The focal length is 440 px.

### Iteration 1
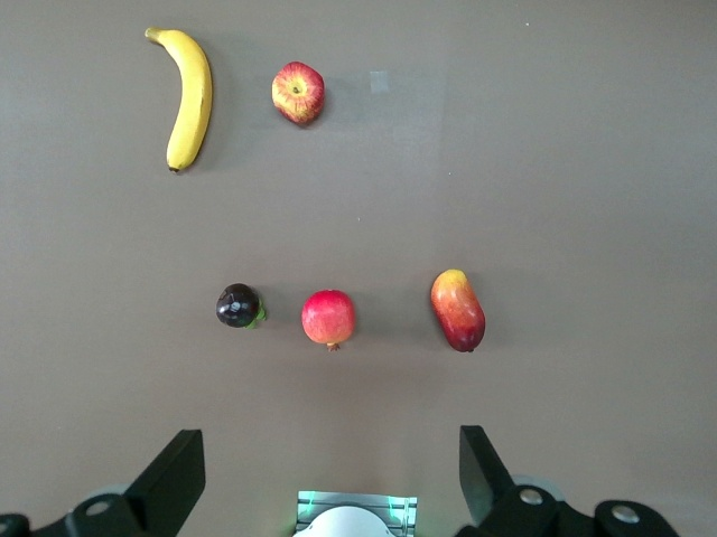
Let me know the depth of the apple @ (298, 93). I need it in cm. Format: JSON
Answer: {"answer_cm": 54.9}

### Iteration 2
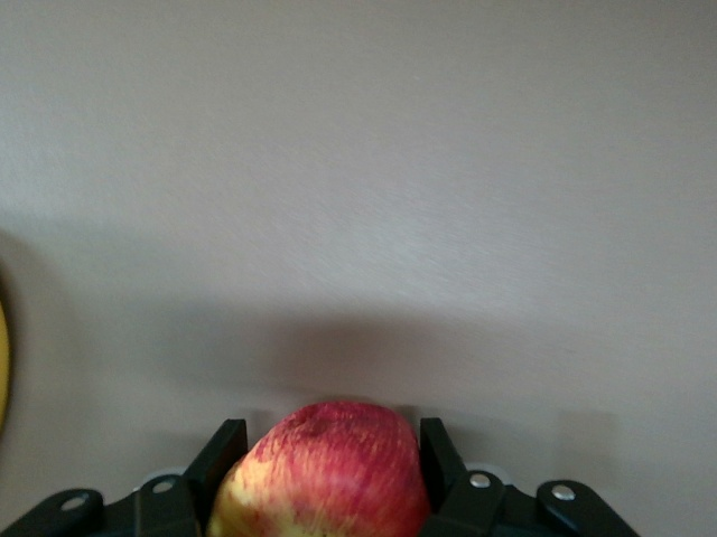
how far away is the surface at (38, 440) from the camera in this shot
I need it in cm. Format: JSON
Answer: {"answer_cm": 17.6}
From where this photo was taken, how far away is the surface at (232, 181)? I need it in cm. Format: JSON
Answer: {"answer_cm": 17.8}
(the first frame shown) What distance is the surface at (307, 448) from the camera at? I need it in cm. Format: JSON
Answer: {"answer_cm": 69.5}

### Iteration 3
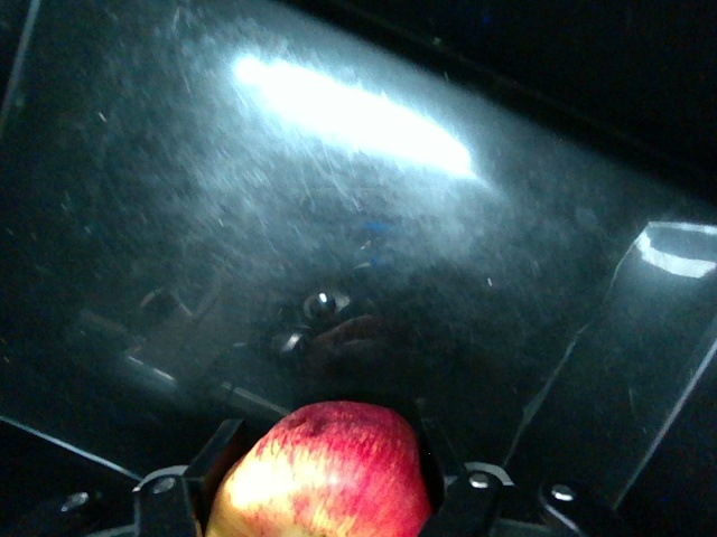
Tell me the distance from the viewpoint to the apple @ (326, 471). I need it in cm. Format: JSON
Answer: {"answer_cm": 10.5}
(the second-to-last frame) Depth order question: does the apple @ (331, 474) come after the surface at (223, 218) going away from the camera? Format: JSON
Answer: {"answer": false}
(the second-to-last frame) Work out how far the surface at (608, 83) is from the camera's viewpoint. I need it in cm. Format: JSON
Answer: {"answer_cm": 17.5}
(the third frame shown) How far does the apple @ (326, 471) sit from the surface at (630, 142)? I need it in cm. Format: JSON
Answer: {"answer_cm": 15.3}
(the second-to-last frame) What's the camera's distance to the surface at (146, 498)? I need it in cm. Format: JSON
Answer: {"answer_cm": 10.6}
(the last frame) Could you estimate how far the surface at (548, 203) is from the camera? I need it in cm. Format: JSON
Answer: {"answer_cm": 16.8}
